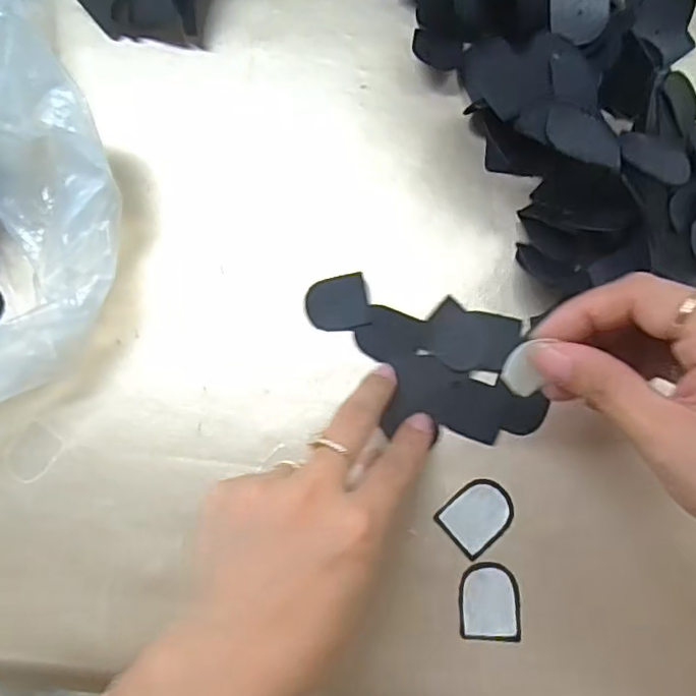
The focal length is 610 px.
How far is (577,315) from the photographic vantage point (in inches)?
8.92

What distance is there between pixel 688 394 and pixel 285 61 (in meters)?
0.270

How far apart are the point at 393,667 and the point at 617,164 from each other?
0.252m

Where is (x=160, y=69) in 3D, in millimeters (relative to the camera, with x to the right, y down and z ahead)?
(-107, -158, 347)

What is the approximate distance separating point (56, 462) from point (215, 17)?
10.27 inches

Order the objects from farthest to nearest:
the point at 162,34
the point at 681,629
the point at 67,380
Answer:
the point at 162,34 → the point at 67,380 → the point at 681,629

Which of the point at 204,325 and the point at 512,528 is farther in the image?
the point at 204,325

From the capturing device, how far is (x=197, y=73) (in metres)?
0.345

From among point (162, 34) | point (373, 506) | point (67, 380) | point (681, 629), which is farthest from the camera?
point (162, 34)

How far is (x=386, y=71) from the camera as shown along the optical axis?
0.337 metres

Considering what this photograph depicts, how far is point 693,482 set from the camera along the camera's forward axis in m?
0.204

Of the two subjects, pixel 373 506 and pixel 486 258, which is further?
pixel 486 258

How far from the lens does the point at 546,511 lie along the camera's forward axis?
0.962 ft

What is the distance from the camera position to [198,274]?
32.9cm

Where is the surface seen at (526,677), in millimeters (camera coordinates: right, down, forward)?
(82, 151, 280)

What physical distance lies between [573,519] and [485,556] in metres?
0.046

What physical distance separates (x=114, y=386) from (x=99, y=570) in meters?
0.092

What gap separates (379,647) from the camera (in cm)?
29.2

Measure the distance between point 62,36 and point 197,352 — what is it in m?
0.207

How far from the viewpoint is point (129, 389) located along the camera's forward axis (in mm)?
318

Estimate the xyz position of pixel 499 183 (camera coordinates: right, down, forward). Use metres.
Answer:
(0.079, -0.086, 0.318)

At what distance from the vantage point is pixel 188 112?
1.117 ft
